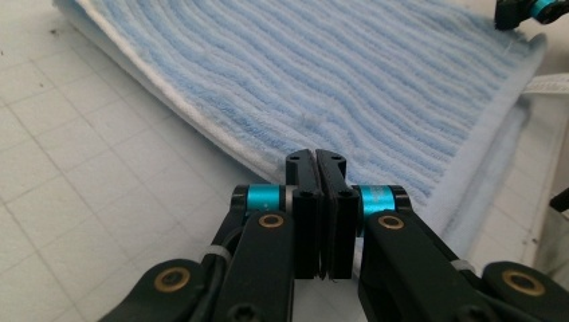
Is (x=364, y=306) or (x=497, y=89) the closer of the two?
(x=364, y=306)

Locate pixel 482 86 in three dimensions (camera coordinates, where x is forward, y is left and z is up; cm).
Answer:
(20.9, -14.3, 5.4)

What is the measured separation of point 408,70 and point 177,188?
0.172m

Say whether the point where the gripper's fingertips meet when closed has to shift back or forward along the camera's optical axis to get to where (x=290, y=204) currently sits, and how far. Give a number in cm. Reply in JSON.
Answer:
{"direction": "back", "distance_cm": 3.2}

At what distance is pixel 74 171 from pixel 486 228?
0.618 feet

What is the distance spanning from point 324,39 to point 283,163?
0.124 metres

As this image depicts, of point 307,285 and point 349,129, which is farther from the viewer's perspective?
point 349,129

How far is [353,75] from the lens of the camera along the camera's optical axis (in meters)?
0.187

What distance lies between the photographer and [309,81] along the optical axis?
0.175m

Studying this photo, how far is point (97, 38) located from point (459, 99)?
22.7 centimetres

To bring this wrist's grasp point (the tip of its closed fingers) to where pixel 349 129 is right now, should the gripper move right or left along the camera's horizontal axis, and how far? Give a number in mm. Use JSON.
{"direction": "right", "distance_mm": 26}

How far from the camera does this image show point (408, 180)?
0.485 feet

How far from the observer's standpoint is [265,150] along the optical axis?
5.19 inches

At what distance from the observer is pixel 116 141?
0.129 metres

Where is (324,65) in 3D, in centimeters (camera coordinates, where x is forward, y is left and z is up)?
(18.7, -2.5, 6.2)

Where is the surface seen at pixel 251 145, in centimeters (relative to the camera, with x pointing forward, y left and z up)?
(13.7, 1.6, 0.7)

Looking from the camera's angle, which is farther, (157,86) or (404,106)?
(404,106)

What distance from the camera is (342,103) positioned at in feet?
0.558

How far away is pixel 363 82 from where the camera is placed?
18.6 centimetres

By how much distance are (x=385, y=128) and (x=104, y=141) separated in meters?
0.144

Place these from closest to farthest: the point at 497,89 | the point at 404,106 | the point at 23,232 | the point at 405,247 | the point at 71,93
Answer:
the point at 405,247 < the point at 23,232 < the point at 71,93 < the point at 404,106 < the point at 497,89

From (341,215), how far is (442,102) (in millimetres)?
154

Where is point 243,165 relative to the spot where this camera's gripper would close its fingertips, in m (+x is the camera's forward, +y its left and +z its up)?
(0.021, 0.028, 0.005)

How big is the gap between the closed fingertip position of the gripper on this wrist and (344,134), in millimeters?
52

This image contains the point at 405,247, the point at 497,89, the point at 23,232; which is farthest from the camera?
the point at 497,89

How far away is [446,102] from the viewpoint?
191 mm

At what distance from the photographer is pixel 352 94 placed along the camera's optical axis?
0.581 ft
